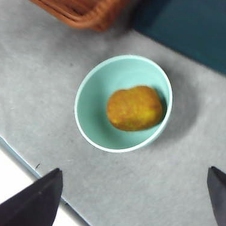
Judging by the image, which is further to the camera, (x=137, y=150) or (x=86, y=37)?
(x=86, y=37)

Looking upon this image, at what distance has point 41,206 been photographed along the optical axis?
10.2cm

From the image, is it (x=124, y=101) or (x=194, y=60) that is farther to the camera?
(x=194, y=60)

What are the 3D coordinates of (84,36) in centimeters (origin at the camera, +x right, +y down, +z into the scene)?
(-4.4, -12.1, 43.4)

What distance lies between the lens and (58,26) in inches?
18.09

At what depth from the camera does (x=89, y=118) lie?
34.9 cm

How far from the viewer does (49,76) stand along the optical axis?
43.5 centimetres

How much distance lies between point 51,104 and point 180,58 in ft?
0.658

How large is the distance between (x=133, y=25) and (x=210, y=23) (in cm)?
11.1

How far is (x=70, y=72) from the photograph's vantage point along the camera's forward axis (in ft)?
1.389

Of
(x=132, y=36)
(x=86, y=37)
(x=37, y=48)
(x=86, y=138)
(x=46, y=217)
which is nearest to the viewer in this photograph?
(x=46, y=217)

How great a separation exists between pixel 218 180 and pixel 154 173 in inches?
9.19

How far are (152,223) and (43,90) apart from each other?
0.827ft

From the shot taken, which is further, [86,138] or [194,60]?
[194,60]

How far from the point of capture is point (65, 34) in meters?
0.449

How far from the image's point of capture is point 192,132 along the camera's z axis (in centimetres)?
32.9

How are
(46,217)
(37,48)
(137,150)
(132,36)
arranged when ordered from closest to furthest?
(46,217) < (137,150) < (132,36) < (37,48)

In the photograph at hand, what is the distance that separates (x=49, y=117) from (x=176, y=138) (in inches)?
7.49

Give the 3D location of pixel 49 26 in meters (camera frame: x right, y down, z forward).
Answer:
(-0.106, -0.145, 0.467)

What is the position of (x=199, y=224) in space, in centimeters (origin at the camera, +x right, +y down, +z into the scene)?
(9.5, 12.3, 29.7)

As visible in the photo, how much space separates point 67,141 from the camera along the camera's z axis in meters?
0.389

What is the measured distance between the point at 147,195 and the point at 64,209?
11.2cm

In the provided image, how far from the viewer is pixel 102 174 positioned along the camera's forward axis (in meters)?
0.356
